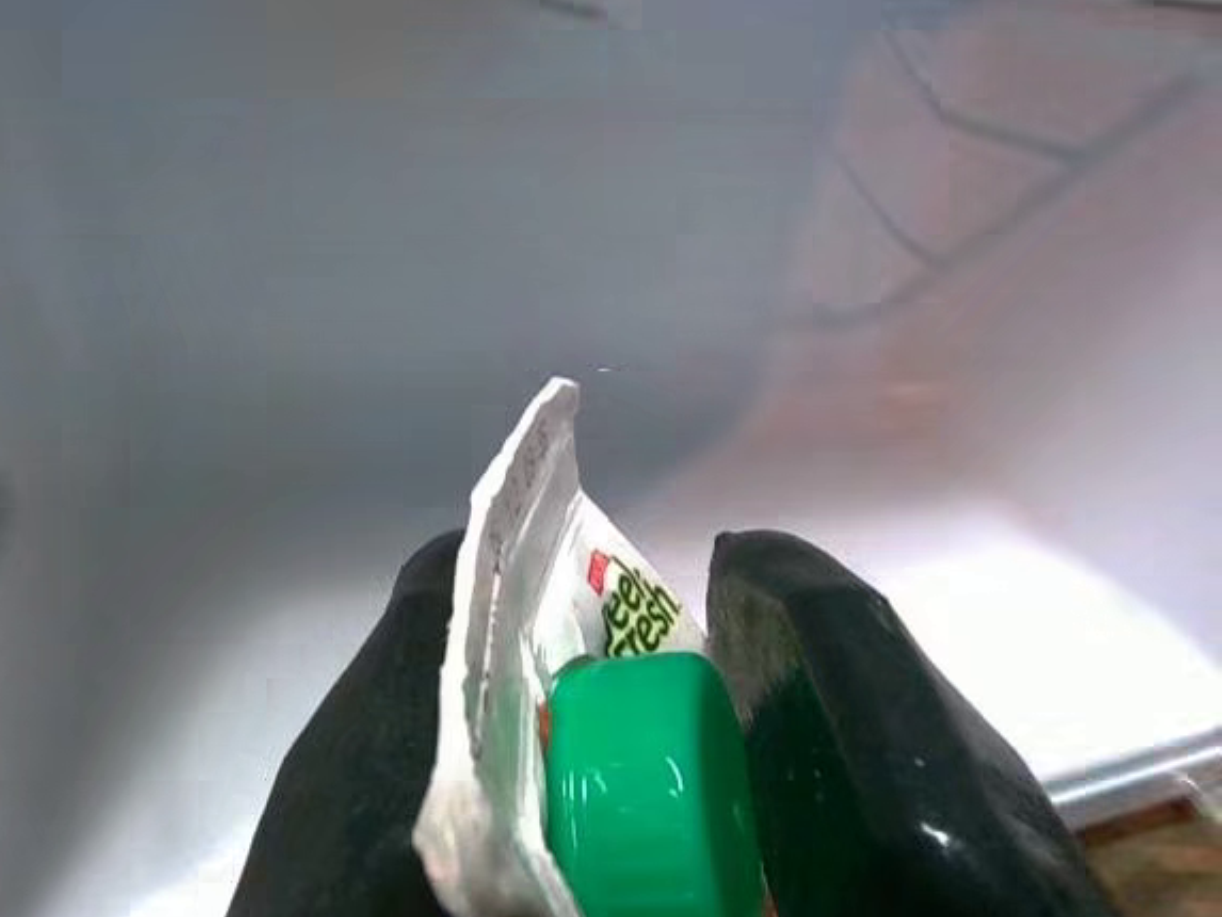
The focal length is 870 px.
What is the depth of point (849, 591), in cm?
7.1
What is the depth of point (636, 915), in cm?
6.7
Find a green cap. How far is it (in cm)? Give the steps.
Pixel: (651, 830)
Opposite edges: (550, 839), (750, 811)
Span in the image = √((750 − 550)² + (839 − 811)²) = 202 px
True span ≈ 1.7 cm
Depth = focal length × true span / span in the image = 870 × 1.7 / 202 = 7.3 cm
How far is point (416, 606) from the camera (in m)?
0.07
